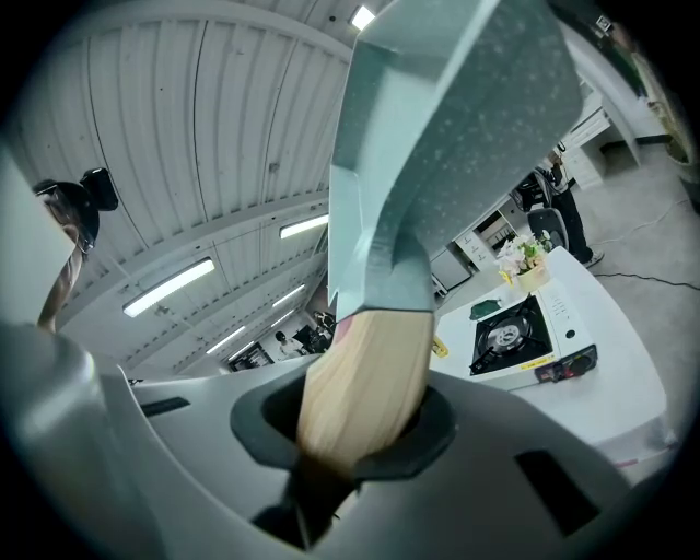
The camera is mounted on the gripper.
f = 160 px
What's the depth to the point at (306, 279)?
About 496.2 cm from the camera.
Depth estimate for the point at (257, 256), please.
It's roughly 297.0 cm from the lens.
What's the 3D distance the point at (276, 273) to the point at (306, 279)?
Estimated: 124.1 cm.
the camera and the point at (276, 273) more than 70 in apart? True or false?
True.
